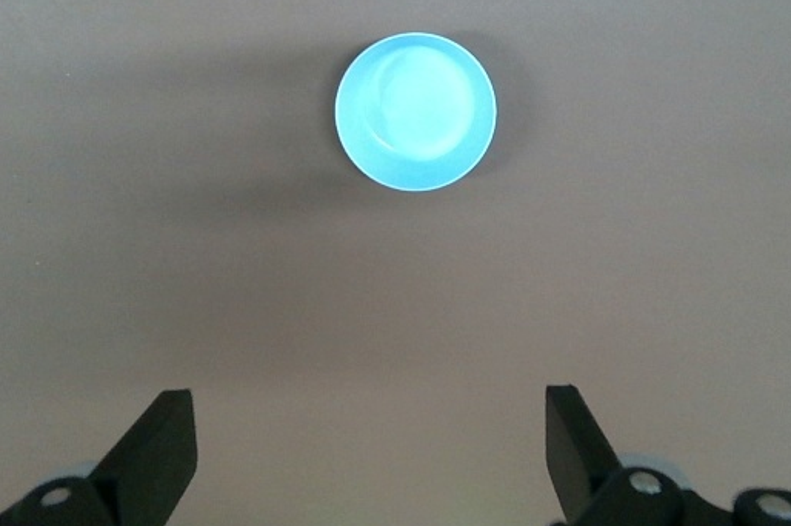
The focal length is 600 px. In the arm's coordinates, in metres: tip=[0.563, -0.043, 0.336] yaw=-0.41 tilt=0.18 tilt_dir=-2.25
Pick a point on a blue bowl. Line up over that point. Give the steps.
Blue bowl: at (417, 111)
Going straight down, the gripper lands at: (412, 132)
Error right in the image ≈ 0.004 m
Error up in the image ≈ 0.018 m
Image right, in the arm's axes = (cos(yaw), sin(yaw)) = (cos(-0.41), sin(-0.41)) = (0.917, -0.399)
Image up, in the arm's axes = (-sin(yaw), cos(yaw)) = (0.399, 0.917)
Move = error right × image right + error up × image up = 0.004 × (0.917, -0.399) + 0.018 × (0.399, 0.917) = (0.011, 0.015) m
New position = tip + move = (0.563, -0.043) + (0.011, 0.015) = (0.574, -0.028) m
Distance to move = √(0.011² + 0.015²) = 0.019 m
Already lined up (within 0.02 m)? 0.019 < 0.02, so yes
